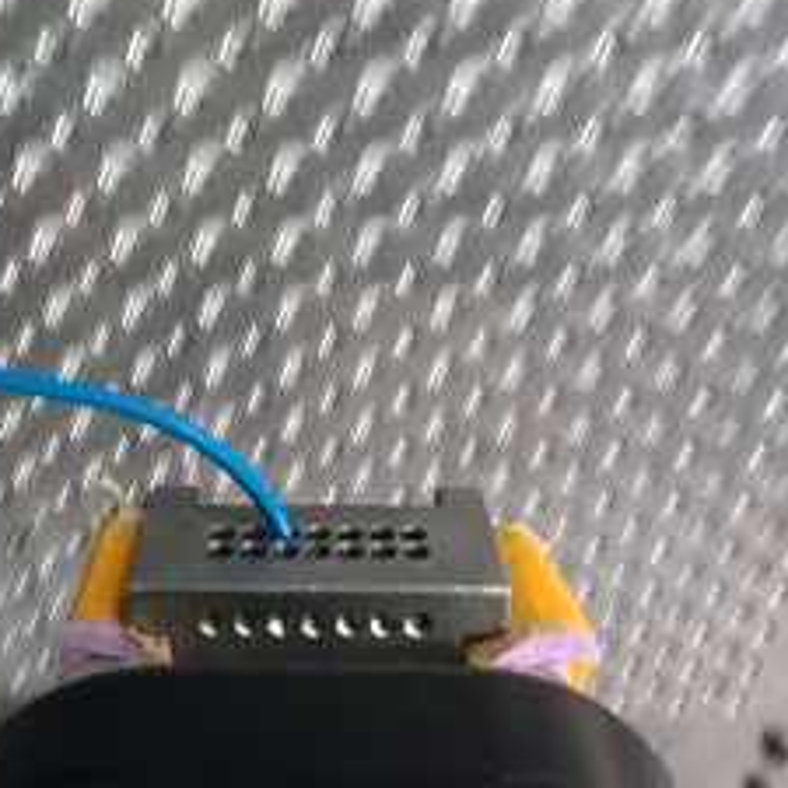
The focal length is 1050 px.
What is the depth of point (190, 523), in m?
0.138
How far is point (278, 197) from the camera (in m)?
0.250
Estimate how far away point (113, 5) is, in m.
0.224
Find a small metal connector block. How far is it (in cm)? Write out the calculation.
Location: (369, 590)
Opposite edges: (134, 574), (502, 574)
Size in the image = 502 − 134 = 368 px
Physical size ≈ 4.5 cm
Depth = focal length × physical size ÷ size in the image = 1050 × 4.5 ÷ 368 = 12.8 cm
